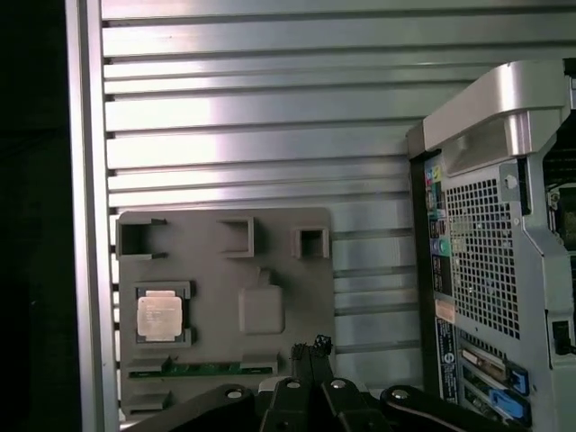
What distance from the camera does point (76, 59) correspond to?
0.37 metres

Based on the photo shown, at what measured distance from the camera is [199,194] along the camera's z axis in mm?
374

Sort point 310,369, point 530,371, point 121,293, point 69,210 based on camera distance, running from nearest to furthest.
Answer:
point 310,369 → point 530,371 → point 121,293 → point 69,210

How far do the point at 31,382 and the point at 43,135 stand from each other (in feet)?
2.70

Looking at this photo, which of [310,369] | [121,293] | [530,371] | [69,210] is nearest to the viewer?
[310,369]

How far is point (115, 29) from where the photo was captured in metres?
0.38

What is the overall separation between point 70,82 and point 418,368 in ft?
1.56

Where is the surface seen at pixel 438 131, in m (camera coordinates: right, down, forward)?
(0.127, -0.075, 0.298)

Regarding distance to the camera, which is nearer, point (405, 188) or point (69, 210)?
point (405, 188)

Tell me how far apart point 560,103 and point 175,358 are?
0.38 metres

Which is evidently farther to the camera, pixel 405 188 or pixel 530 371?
pixel 405 188

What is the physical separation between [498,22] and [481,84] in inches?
8.71

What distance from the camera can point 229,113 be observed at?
37.7 centimetres

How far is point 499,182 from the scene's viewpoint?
0.24m

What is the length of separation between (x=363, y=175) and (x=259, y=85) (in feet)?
0.48

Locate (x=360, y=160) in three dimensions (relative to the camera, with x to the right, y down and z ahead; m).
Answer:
(0.078, -0.064, 0.380)

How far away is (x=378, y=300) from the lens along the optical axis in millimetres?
377

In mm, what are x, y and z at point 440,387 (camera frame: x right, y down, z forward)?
(156, 169, 359)

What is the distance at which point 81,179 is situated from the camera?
369mm

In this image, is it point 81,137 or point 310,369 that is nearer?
point 310,369

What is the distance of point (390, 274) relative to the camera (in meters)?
0.38

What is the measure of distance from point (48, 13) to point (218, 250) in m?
1.34

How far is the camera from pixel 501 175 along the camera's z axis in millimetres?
232
